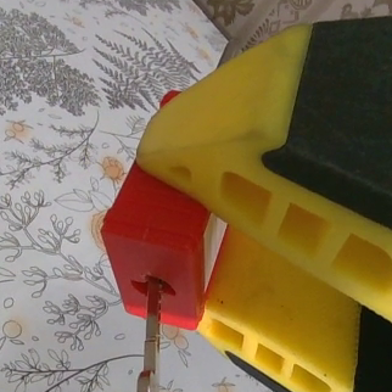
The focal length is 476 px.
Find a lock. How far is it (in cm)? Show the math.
Pixel: (161, 247)
Edge pixels: (104, 243), (203, 249)
Apparent size = sqrt((203 - 104)**2 + (249 - 243)**2) = 99 px
Actual size ~ 2.1 cm
Depth = focal length * actual size / apparent size = 476 * 2.1 / 99 = 10.1 cm
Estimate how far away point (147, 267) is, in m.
0.102
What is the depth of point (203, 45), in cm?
51.2
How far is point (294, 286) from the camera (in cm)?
12.3
